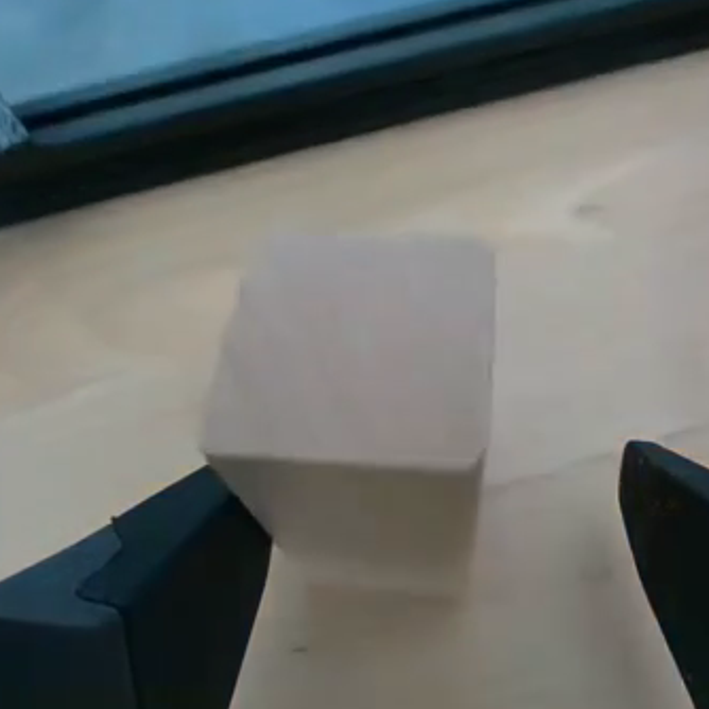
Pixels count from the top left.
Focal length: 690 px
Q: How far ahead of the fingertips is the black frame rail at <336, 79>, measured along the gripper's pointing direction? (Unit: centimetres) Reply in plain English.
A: In the gripper's forward direction, the gap from the tips to the black frame rail at <336, 79> measures 8 centimetres.
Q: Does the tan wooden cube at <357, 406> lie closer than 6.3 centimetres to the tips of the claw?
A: Yes
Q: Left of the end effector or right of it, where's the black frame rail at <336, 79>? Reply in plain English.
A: The side of the gripper that the black frame rail at <336, 79> is on is the left.
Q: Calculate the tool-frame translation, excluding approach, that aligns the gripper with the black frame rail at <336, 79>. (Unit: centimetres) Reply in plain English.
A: To line the gripper up with the black frame rail at <336, 79> in its own frame, it should move 2 centimetres to the left and 6 centimetres up.
